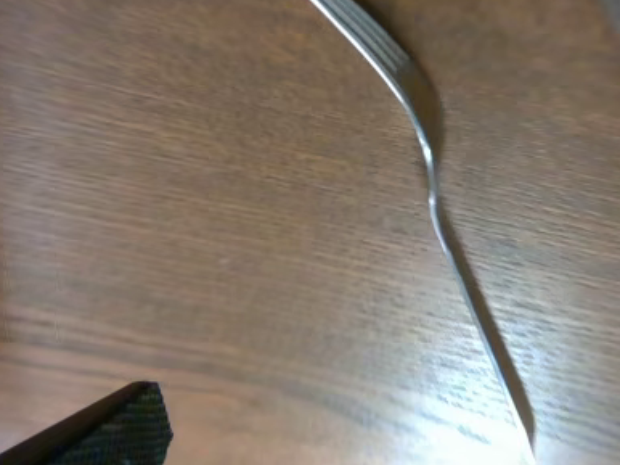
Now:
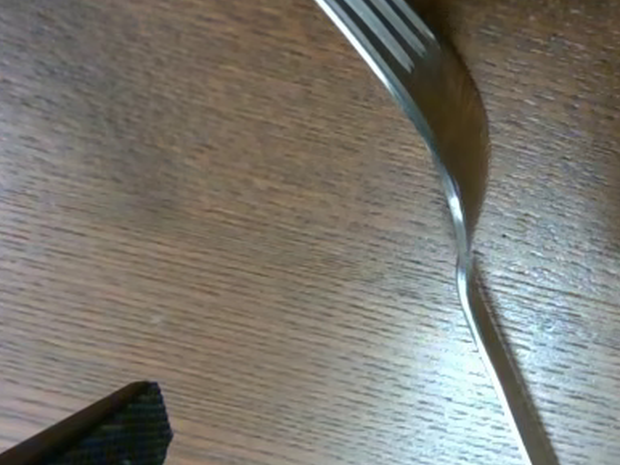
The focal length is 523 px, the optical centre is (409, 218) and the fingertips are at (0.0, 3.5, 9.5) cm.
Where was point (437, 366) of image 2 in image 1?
[421, 286]
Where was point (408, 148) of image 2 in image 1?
[396, 129]
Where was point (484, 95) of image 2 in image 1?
[439, 93]
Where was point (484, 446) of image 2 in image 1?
[458, 353]
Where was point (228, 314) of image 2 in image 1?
[276, 254]
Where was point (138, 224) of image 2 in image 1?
[217, 189]
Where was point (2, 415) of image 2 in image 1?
[100, 354]
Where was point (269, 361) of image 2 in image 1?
[302, 291]
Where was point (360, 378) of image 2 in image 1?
[367, 300]
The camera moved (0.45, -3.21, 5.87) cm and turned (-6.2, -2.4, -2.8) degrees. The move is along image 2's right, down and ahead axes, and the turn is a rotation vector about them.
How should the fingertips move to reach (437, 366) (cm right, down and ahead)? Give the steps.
Match in image 1: (421, 286)
Lens distortion: small
With the camera's turn undone = (421, 286) rotated by (6.2, 2.4, 2.8) degrees = (441, 230)
Disparity in y = 230 − 366 = -136 px
Pixels from centre = 230 − 218 = 12 px
Depth = (focal length × move down − pixels from centre × move ahead) ÷ disparity = (523 × (-3.21) − 12 × 5.87) ÷ (-136) = (-1678.83 − 70.44) ÷ (-136) = -1749.27 ÷ (-136) = 12.9 cm
Right of the camera = (x − centre x) × depth ÷ focal length = (437 − 409) × 12.9 ÷ 523 = 0.7 cm
Down from the camera = (y − centre y) × depth ÷ focal length = (366 − 218) × 12.9 ÷ 523 = 3.7 cm
Offset = (right, down, depth) − fingertips = (0.7, 3.7, 12.9) − (0.0, 3.5, 9.5) = (0.7, 0.2, 3.4) cm
Between the fingers? no
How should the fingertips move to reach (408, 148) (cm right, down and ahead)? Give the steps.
Match in image 1: (396, 129)
Lens distortion: small
With the camera's turn undone = (396, 129) rotated by (6.2, 2.4, 2.8) degrees = (424, 69)
Disparity in y = 69 − 148 = -79 px
Pixels from centre = 69 − 218 = -149 px
Depth = (focal length × move down − pixels from centre × move ahead) ÷ disparity = (523 × (-3.21) − (-149) × 5.87) ÷ (-79) = (-1678.83 − (-874.63)) ÷ (-79) = -804.2 ÷ (-79) = 10.2 cm
Right of the camera = (x − centre x) × depth ÷ focal length = (408 − 409) × 10.2 ÷ 523 = 0.0 cm
Down from the camera = (y − centre y) × depth ÷ focal length = (148 − 218) × 10.2 ÷ 523 = -1.4 cm
Offset = (right, down, depth) − fingertips = (0.0, -1.4, 10.2) − (0.0, 3.5, 9.5) = (0.0, -4.9, 0.7) cm
Between the fingers? no
